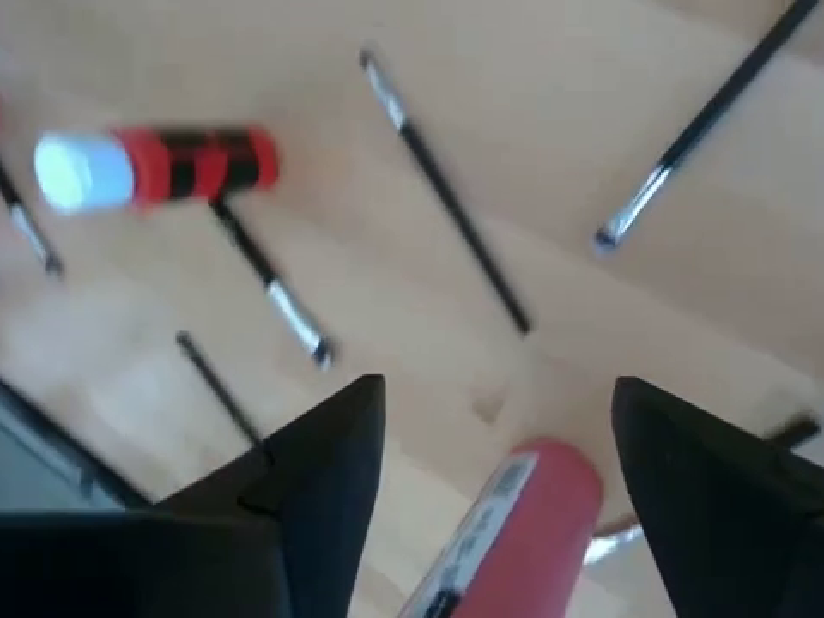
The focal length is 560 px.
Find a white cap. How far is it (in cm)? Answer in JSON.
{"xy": [83, 162], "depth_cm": 20.0}
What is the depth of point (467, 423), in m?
0.28
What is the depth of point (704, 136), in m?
0.20
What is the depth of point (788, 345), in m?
0.20
